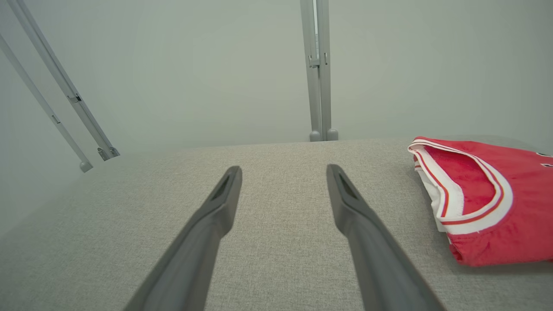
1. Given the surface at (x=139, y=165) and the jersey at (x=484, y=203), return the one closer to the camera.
jersey at (x=484, y=203)
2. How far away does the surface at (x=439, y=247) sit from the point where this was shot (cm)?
22.9
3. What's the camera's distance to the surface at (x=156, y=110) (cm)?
81.0
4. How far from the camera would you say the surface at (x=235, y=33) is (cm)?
63.3
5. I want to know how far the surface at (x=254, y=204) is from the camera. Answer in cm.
32.3
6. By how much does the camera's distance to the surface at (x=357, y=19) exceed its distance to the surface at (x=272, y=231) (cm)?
28.7
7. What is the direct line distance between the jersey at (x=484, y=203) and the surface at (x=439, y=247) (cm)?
6.5
